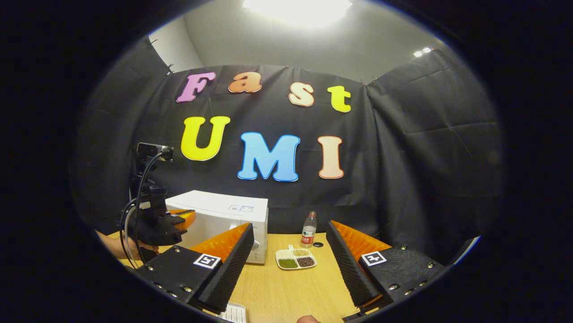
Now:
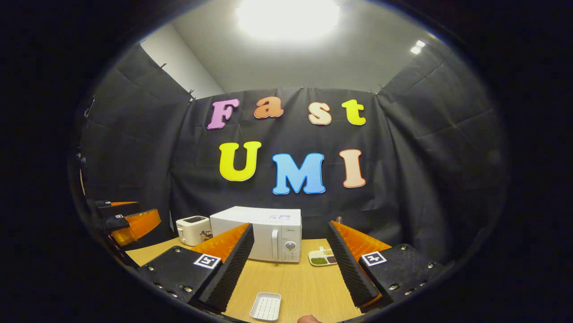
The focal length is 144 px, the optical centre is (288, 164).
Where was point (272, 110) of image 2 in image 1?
[249, 85]
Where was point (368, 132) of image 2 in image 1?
[352, 121]
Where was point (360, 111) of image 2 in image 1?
[346, 98]
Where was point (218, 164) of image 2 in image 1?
[180, 140]
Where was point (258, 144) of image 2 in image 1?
[227, 120]
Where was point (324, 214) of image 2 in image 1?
[294, 206]
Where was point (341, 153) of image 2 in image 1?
[319, 139]
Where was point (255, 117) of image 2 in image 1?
[229, 91]
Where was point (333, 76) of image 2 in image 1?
[322, 64]
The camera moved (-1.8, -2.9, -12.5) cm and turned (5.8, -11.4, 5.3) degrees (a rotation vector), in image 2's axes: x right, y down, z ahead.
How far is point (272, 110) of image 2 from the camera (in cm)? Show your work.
Same point in image 1: (249, 85)
Lens distortion: too large to triangulate
Depth by eye ≈ 105.1 cm
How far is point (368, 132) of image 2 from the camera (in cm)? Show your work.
Same point in image 1: (352, 121)
Lens distortion: too large to triangulate
Depth by eye ≈ 96.3 cm
